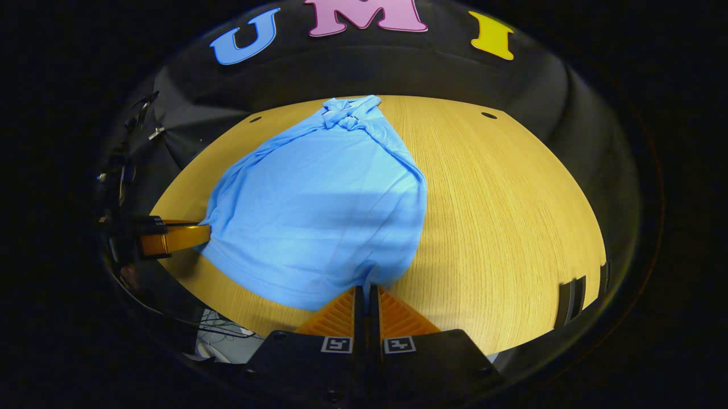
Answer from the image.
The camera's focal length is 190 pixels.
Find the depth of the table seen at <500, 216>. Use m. 0.164
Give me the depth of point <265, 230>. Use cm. 18.1
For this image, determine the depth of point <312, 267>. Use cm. 15.3
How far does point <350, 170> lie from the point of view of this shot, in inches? 9.3
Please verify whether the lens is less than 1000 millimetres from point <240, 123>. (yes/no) yes
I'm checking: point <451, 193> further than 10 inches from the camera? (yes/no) no
